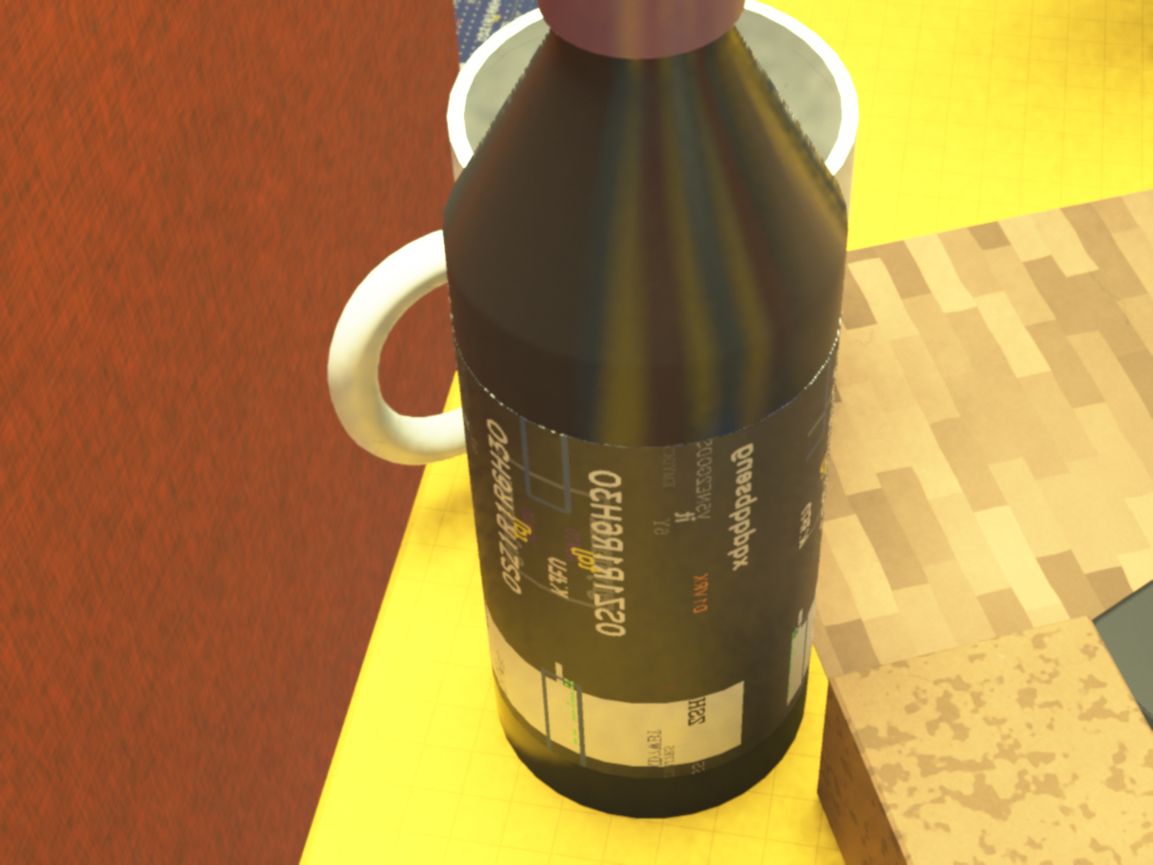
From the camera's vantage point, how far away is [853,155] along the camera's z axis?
397mm

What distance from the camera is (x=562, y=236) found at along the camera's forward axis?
291 mm

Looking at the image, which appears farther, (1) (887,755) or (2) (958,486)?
(2) (958,486)

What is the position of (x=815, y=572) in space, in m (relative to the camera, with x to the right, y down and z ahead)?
(0.044, 0.026, 0.367)

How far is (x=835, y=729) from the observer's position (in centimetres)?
36.5

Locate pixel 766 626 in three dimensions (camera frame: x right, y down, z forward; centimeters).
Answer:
(3.4, 3.5, 35.5)

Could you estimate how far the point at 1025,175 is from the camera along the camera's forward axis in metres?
0.513

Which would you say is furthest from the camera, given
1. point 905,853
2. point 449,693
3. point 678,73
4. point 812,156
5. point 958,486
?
point 958,486

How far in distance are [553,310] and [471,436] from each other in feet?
0.156

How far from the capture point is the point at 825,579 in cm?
42.7

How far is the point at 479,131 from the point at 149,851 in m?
0.706

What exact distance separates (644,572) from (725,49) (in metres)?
0.092

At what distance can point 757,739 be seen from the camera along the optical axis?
1.252 ft

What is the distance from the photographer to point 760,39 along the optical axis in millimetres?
423

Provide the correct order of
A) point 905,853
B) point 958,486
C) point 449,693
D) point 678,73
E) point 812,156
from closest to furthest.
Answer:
1. point 678,73
2. point 812,156
3. point 905,853
4. point 449,693
5. point 958,486

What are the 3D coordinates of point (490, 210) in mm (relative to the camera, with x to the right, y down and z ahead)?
(-13, -34, 300)

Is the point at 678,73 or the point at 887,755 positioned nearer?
the point at 678,73

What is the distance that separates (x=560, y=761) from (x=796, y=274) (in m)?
0.128

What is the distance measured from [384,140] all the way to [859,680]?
101.2 centimetres

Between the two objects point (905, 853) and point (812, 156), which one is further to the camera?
point (905, 853)

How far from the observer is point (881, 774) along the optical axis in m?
0.347

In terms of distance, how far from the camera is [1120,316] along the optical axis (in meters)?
0.477

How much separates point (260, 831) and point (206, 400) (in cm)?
32.6
